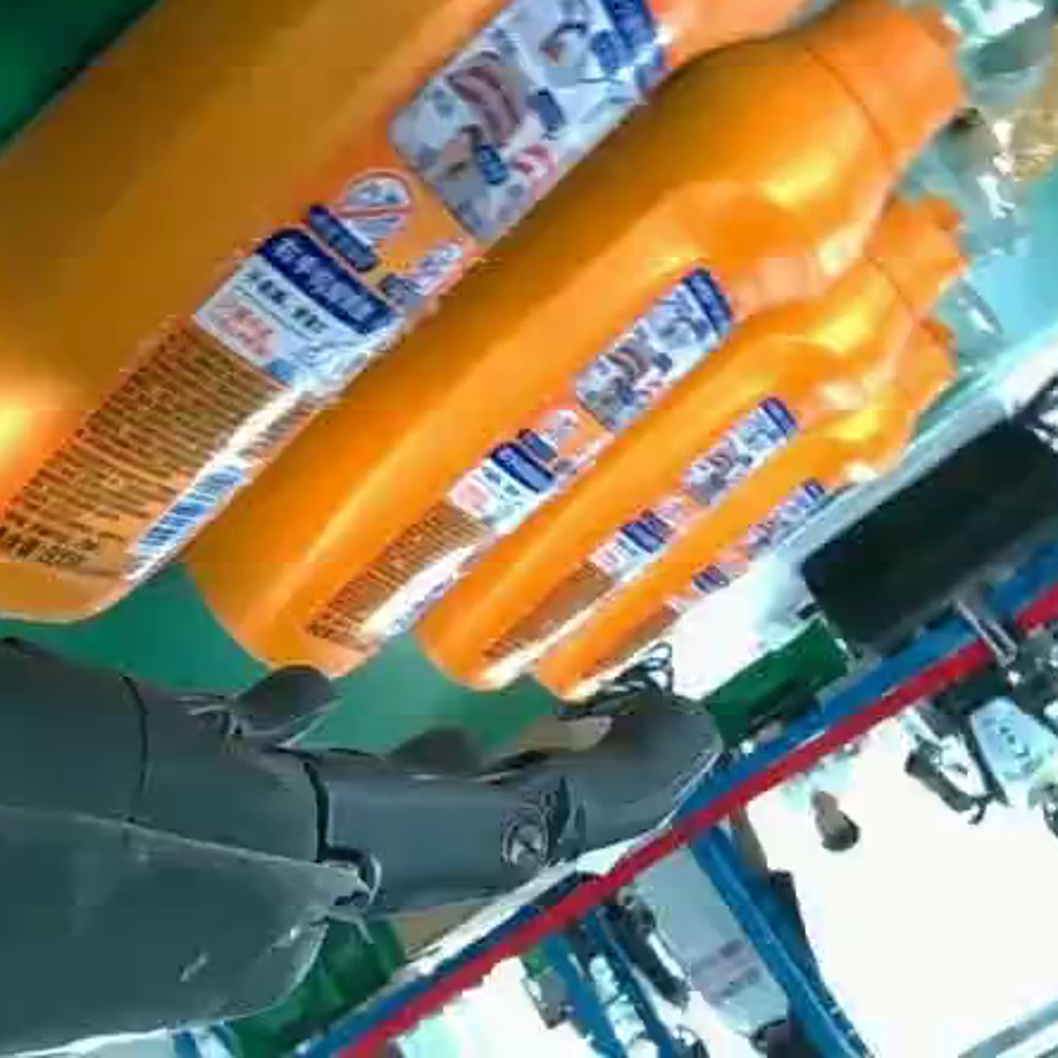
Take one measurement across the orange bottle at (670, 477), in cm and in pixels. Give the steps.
Actual span ≈ 25.8 cm
Endpoints: (439, 666), (956, 244)
Span in pixels = √((956 - 439)² + (666 - 244)²) = 667 px
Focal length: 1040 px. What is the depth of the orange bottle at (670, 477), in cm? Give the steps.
Distance = focal length · actual span / span in pixels = 1040 · 25.8 / 667 = 40.2 cm
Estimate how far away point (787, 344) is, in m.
0.38
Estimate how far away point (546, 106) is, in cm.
19.0
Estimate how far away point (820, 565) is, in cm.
94.8
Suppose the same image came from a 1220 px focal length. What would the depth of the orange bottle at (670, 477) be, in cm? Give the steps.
Distance = focal length · actual span / span in pixels = 1220 · 25.8 / 667 = 47.2 cm
